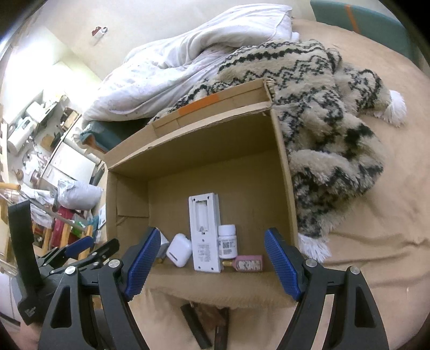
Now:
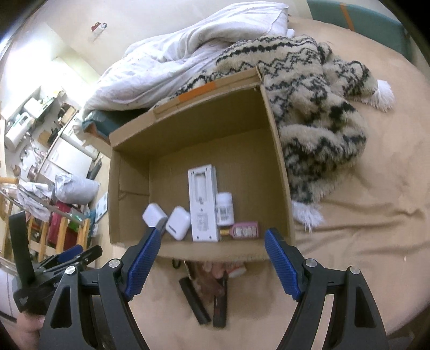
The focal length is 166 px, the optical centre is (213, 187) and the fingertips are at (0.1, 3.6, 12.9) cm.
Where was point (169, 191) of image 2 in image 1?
[169, 217]
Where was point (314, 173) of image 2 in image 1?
[325, 203]
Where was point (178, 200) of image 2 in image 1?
[178, 227]
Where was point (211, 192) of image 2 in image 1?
[213, 223]
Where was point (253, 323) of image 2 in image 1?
out of view
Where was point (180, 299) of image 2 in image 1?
[181, 324]
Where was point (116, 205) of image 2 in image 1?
[114, 230]
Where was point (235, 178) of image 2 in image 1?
[239, 208]
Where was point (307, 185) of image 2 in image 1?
[316, 219]
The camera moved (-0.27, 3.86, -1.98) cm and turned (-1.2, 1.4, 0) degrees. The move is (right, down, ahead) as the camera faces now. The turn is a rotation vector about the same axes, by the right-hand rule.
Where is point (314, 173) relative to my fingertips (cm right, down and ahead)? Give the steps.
Match in image 1: (325, 203)
Lens distortion: too large to triangulate
Depth by eye ≈ 21.0 cm
Right of the camera ≈ 14.8 cm
Down from the camera ≈ -2.0 cm
Offset = (right, down, depth) - fingertips = (14.8, -2.0, 21.0) - (0.1, 3.6, 12.9) = (14.7, -5.6, 8.1) cm
Would closing now pinch that exact spot? no
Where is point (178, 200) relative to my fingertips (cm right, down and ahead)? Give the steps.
Match in image 1: (178, 227)
Lens distortion: small
Corrected for the turn = (178, 227) rotated by (1.2, -1.4, 0) degrees = (174, 224)
Parallax in y = 224 - 200 = 24 px
Pixels from centre = 224 - 187 = 37 px
Depth = (focal length * move down - pixels from centre * move ahead) / parallax = (166 * 3.86 - 37 * (-1.98)) / 24 = (640.76 - (-73.26)) / 24 = 714.02 / 24 = 29.8 cm
Right of the camera ≈ -6.6 cm
Down from the camera ≈ 2.4 cm
Offset = (right, down, depth) - fingertips = (-6.6, 2.4, 29.8) - (0.1, 3.6, 12.9) = (-6.7, -1.2, 16.9) cm
Would closing now pinch that exact spot? no
